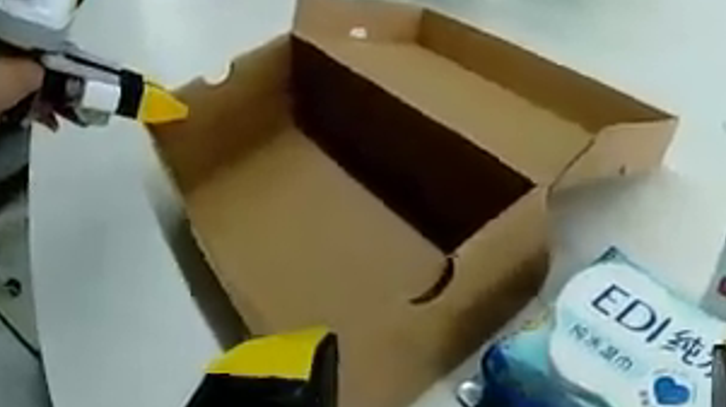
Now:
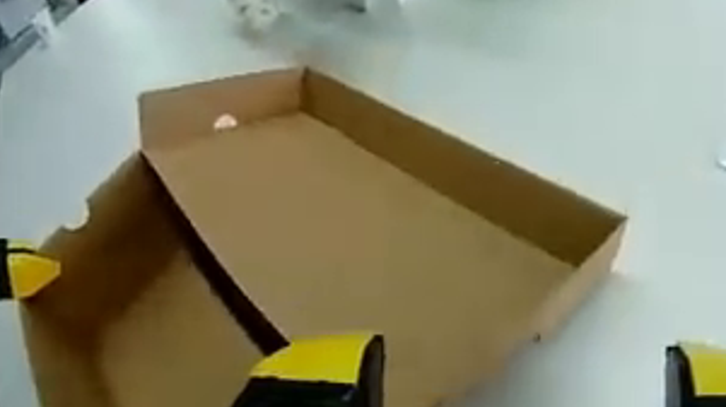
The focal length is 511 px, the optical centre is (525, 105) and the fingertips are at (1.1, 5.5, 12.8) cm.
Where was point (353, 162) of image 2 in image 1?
[461, 77]
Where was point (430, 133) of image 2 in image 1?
[529, 57]
